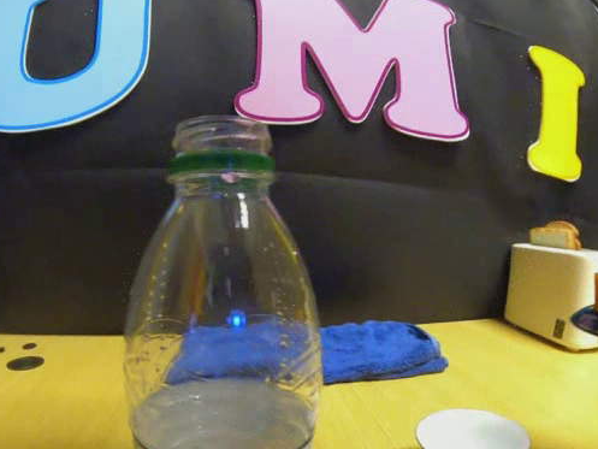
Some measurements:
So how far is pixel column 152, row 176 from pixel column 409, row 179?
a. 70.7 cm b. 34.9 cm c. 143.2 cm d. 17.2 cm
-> b
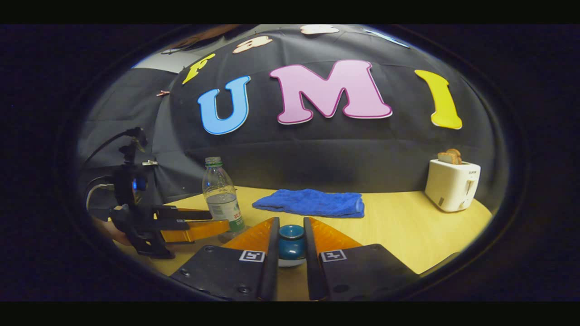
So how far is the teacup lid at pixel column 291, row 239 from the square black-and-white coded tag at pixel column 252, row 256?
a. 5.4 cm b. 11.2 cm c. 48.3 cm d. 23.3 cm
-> a
